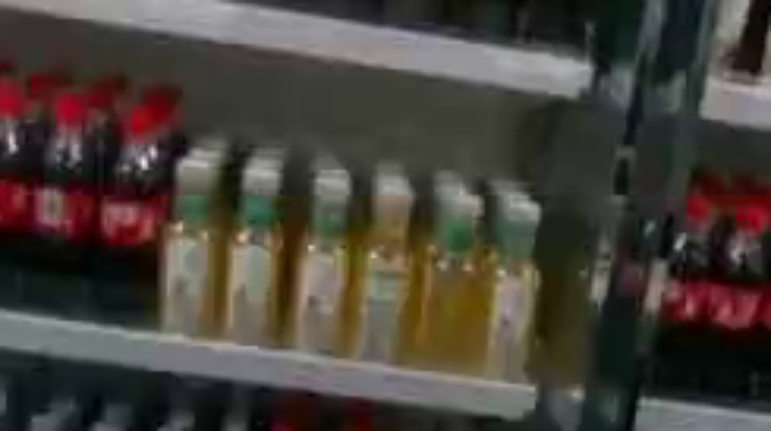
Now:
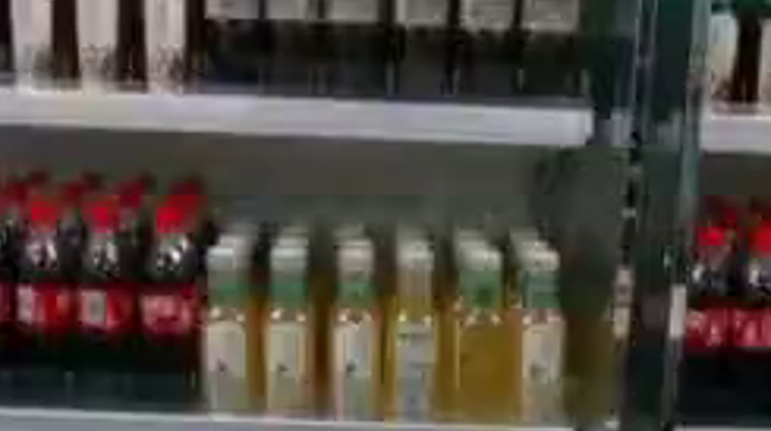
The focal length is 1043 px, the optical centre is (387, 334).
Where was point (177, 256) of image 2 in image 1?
[145, 164]
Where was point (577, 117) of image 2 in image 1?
[576, 68]
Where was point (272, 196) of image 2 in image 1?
[249, 115]
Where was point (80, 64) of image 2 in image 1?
out of view
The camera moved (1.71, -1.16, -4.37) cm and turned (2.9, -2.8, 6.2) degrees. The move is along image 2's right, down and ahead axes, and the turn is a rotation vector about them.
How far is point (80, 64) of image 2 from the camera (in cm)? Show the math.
Same point in image 1: out of view, so can't triangulate
Estimated depth: about 116.3 cm
